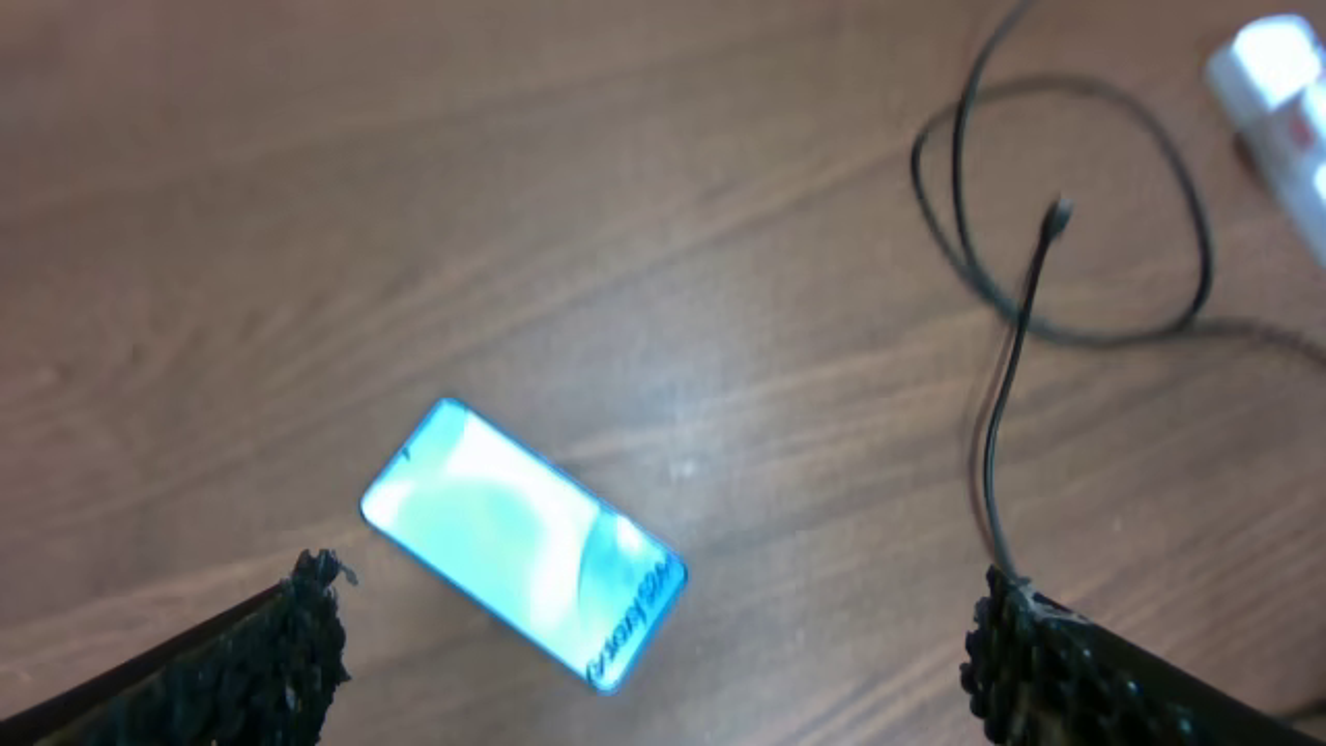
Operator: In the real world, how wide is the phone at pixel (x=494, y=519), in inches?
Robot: Best guess: 2.9 inches.
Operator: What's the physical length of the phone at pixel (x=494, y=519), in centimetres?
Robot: Somewhere around 15.5 centimetres.
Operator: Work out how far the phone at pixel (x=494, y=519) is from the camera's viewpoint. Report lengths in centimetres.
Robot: Depth: 33.7 centimetres.
